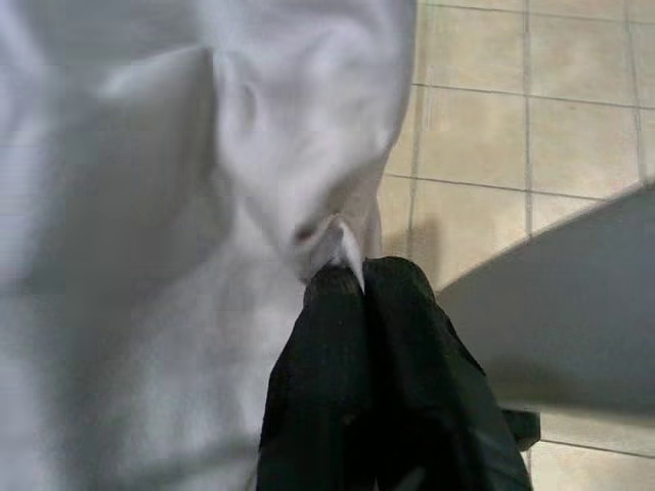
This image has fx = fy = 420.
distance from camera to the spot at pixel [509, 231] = 0.728 m.
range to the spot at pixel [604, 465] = 0.613 m.
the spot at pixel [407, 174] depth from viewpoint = 0.759 m.
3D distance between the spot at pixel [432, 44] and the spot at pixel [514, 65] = 0.169 m.
